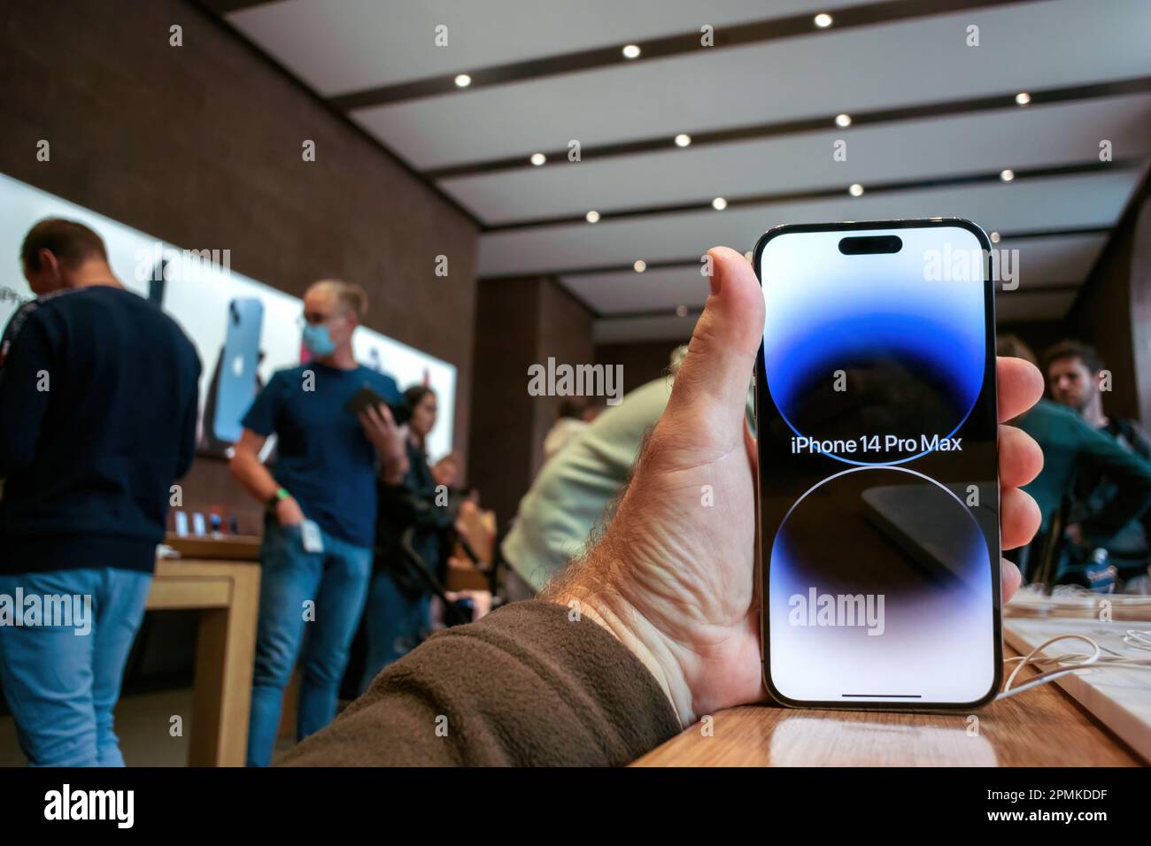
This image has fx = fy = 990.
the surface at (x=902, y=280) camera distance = 0.33 m
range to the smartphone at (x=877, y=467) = 0.32 m
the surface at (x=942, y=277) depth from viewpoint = 0.34 m
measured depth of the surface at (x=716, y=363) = 0.33 m
